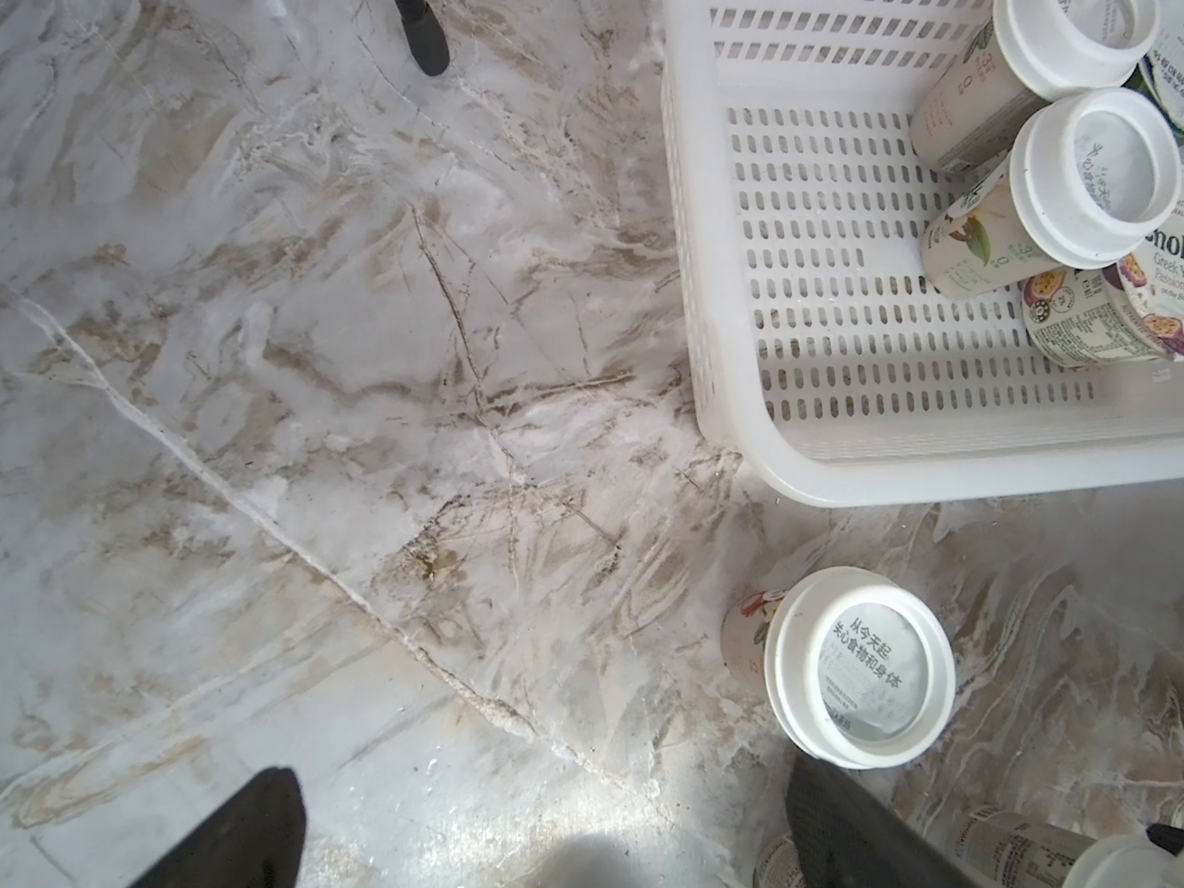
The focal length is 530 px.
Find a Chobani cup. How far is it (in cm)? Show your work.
Location: (1076, 196)
Endpoints: (1008, 156), (1105, 264)
Apparent size = √((1105 − 1008)² + (264 − 156)²) = 145 px
Physical size ≈ 6.1 cm
Distance from the camera = focal length × physical size ÷ apparent size = 530 × 6.1 ÷ 145 = 22.3 cm
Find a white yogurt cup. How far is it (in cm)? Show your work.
Location: (859, 672)
Endpoints: (780, 723), (919, 599)
Apparent size = √((919 − 780)² + (723 − 599)²) = 186 px
Physical size ≈ 6.9 cm
Distance from the camera = focal length × physical size ÷ apparent size = 530 × 6.9 ÷ 186 = 19.7 cm
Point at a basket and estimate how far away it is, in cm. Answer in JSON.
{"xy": [881, 391], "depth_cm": 29.3}
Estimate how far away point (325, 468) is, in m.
0.250
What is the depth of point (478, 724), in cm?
24.9
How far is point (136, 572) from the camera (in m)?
0.233
